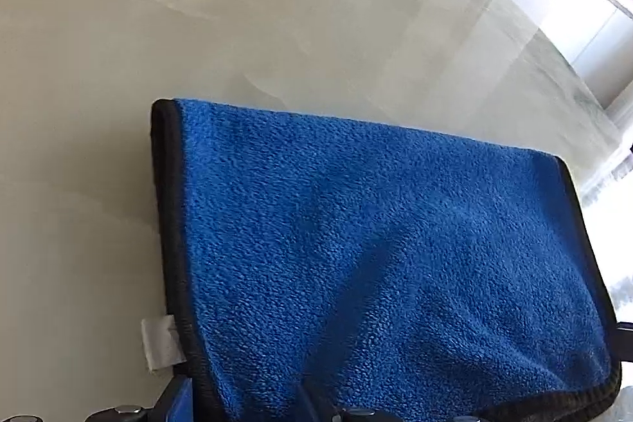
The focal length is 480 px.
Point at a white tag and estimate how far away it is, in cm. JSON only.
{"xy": [159, 344], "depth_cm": 17.2}
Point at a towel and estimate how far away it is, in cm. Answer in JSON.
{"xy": [372, 253], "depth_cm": 20.5}
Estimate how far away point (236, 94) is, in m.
0.254
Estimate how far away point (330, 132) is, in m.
0.232
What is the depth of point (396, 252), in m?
0.208
